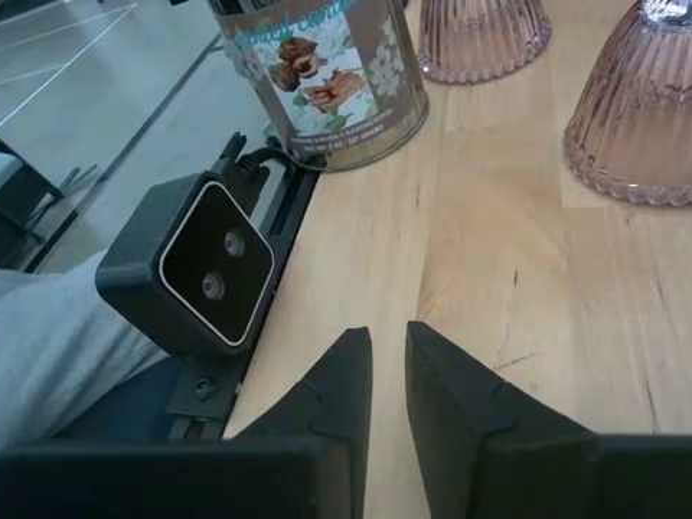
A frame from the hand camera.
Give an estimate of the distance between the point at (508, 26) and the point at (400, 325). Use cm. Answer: 15.8 cm.
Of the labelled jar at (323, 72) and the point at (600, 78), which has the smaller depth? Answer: The point at (600, 78).
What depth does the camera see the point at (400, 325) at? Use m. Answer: 0.156 m.
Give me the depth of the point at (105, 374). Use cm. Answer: 57.0 cm.
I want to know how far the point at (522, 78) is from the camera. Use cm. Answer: 22.3 cm.
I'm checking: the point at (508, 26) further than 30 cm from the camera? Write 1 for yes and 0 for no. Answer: 0
